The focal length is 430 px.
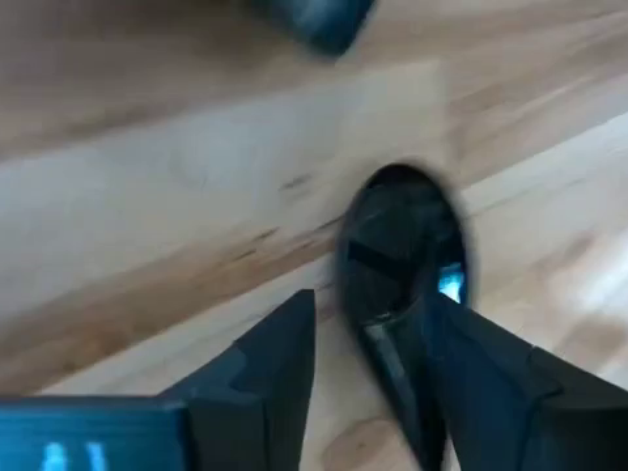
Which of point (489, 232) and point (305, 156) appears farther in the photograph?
point (489, 232)

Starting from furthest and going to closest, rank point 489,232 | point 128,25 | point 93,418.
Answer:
1. point 489,232
2. point 128,25
3. point 93,418

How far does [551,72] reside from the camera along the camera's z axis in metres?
0.152

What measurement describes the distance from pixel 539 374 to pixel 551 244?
0.419 feet

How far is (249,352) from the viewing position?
0.229 ft

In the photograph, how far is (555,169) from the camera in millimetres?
163

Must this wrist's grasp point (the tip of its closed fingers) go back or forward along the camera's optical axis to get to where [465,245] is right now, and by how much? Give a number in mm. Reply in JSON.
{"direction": "forward", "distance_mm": 27}

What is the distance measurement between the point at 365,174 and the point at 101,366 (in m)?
0.076

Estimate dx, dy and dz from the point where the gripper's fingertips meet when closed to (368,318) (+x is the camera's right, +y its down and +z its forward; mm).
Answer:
(-1, 3, 7)

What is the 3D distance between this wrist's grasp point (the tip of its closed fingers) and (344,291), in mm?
11

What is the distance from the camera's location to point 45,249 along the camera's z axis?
0.259ft

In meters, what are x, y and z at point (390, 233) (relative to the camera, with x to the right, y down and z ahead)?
(0.022, -0.001, 0.118)

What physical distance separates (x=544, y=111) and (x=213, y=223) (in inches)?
5.16

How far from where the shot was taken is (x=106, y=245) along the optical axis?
0.084 m

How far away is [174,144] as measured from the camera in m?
0.088

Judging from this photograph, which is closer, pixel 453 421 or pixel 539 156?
pixel 453 421

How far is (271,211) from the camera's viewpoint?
10.1 centimetres

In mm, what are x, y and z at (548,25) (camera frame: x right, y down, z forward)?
(84, -75, 147)

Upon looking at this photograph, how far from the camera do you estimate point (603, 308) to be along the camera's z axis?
20.8 centimetres

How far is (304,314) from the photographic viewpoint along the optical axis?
8.7 centimetres

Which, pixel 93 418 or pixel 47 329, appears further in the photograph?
pixel 47 329

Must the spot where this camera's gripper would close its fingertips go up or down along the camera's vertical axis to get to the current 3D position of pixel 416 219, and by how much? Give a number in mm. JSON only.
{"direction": "up", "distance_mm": 25}

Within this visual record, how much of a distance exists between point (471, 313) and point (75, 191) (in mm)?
82

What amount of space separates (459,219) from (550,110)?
63 millimetres

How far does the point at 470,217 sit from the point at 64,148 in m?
0.116

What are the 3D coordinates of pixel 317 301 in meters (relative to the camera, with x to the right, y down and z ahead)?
(0.001, 0.017, 0.112)

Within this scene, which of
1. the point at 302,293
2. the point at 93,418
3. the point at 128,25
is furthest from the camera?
the point at 302,293
